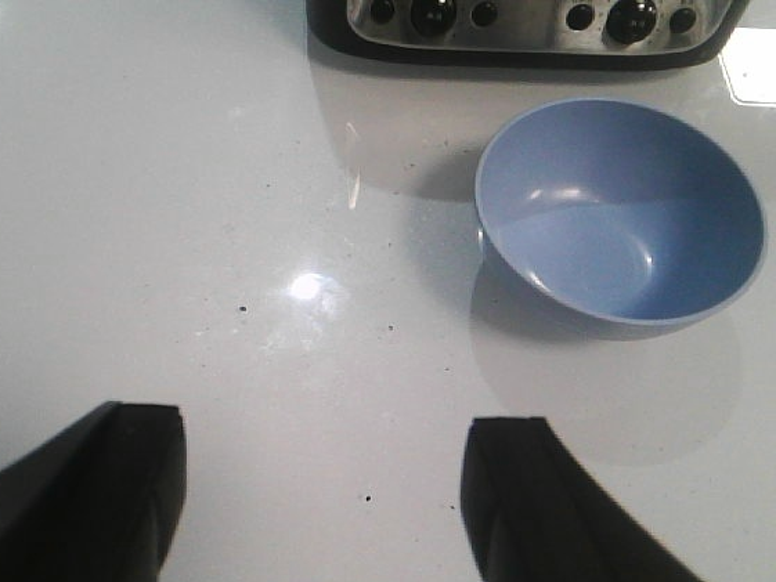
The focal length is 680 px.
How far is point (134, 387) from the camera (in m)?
0.34
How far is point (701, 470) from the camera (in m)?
0.32
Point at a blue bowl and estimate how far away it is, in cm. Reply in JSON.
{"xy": [617, 210], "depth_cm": 38.3}
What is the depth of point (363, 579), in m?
0.29
